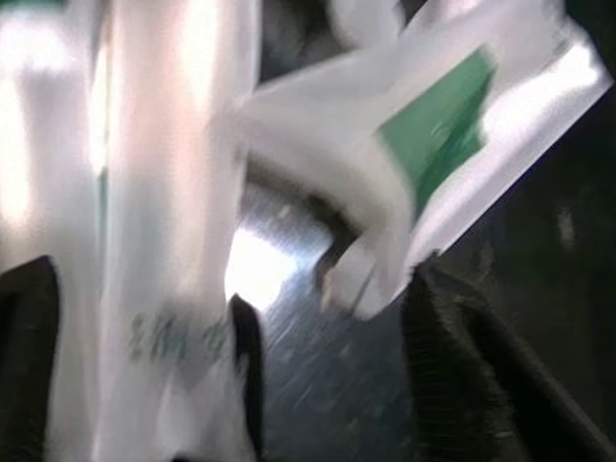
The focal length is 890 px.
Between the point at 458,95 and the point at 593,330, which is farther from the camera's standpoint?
the point at 593,330

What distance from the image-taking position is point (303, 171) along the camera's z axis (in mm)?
201

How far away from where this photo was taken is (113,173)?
0.668 feet

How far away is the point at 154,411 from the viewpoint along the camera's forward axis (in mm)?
188

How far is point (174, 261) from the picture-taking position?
7.76 inches

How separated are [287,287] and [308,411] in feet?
0.10

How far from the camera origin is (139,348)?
0.19 meters

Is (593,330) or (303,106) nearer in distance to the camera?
(303,106)

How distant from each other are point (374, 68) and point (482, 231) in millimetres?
57

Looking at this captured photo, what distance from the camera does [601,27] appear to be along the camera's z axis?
0.24 meters

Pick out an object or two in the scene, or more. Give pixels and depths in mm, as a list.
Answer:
- long sachet (166, 230): 200 mm
- crumpled packet (446, 127): 193 mm

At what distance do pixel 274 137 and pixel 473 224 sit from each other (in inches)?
2.34

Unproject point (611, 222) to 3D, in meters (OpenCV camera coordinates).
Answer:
(0.074, -0.001, 0.236)

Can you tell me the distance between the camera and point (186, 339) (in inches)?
7.51

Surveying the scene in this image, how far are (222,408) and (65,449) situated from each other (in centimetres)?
3.6

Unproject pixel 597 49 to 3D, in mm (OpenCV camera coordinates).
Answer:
(70, -44, 239)

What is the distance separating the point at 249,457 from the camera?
7.69 inches
